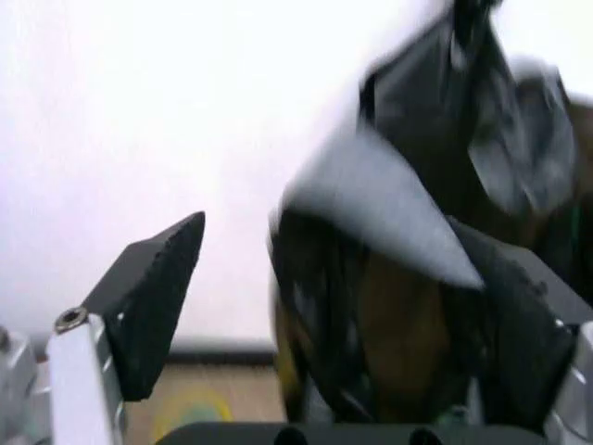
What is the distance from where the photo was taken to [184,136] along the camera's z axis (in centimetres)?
41.5

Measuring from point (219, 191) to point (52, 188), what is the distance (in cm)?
22.8

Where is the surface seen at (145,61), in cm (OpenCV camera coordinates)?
(-18.6, -15.3, 37.4)

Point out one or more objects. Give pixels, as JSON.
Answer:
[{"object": "bag", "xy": [418, 213]}]

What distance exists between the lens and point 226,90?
0.40 metres

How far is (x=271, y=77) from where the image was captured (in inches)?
15.73

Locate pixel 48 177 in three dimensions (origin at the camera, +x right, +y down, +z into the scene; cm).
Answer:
(-33.8, -4.9, 41.0)

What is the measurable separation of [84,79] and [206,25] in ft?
0.53

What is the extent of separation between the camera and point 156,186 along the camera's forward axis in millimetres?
436

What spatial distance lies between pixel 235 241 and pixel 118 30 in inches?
10.44

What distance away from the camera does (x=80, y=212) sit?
1.425ft

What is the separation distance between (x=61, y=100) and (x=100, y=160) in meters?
0.07

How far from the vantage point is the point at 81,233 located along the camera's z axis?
0.45 metres

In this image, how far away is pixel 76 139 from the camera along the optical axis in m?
0.40

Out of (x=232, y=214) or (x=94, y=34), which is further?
(x=232, y=214)

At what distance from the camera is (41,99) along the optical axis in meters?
0.37
